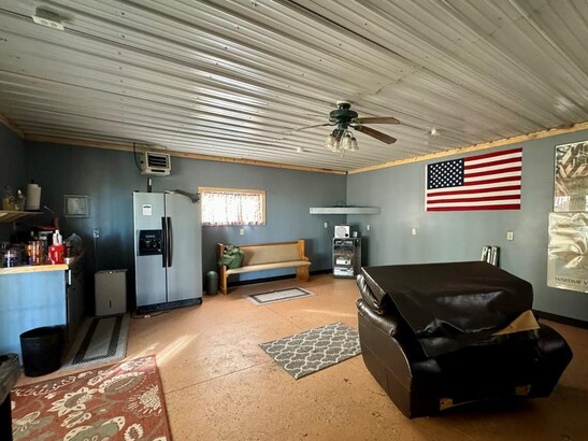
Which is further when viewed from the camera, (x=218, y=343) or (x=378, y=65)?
(x=218, y=343)

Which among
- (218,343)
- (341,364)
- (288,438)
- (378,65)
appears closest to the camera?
(288,438)

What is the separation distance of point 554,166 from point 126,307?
6473mm

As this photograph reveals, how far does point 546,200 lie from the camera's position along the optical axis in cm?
371

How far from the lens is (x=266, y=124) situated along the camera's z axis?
11.8 feet

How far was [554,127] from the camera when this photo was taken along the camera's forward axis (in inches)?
141

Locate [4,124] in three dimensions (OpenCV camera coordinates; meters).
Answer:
(-3.34, -1.11, 3.49)

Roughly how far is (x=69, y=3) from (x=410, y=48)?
6.80ft

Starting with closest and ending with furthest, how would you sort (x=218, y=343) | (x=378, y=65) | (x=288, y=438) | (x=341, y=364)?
(x=288, y=438) → (x=378, y=65) → (x=341, y=364) → (x=218, y=343)

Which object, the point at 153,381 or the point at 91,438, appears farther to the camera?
the point at 153,381

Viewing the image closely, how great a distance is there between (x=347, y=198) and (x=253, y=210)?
2644 mm

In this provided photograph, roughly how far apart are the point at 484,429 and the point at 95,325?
4.52m

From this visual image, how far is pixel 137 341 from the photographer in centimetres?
339

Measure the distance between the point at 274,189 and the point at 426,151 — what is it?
3.17 m

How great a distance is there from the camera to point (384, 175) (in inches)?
248

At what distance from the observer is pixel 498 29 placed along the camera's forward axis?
5.75 feet

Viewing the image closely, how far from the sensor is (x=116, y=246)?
187 inches

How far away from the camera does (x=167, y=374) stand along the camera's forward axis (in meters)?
2.65

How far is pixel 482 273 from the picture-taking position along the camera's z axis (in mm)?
2274

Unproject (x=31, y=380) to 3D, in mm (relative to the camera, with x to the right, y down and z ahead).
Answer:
(-2351, 1443, 2627)

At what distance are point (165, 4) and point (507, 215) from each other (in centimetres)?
487

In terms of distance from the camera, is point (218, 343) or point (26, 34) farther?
point (218, 343)

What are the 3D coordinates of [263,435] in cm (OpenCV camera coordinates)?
(-20, 146, 188)
